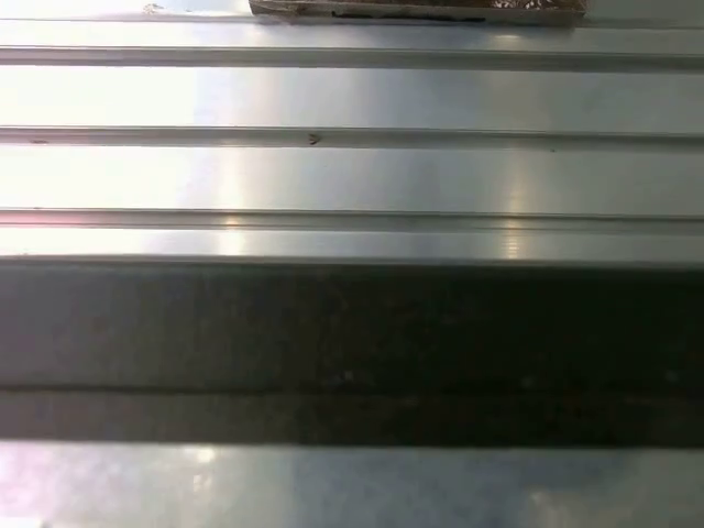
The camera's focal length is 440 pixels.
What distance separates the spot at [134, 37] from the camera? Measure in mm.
205 millimeters
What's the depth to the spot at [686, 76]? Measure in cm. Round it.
20 centimeters
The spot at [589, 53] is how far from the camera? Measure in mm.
205 millimeters
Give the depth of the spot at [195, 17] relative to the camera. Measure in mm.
207 millimeters
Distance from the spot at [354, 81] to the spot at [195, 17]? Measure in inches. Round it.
3 inches
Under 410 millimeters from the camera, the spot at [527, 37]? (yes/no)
Yes
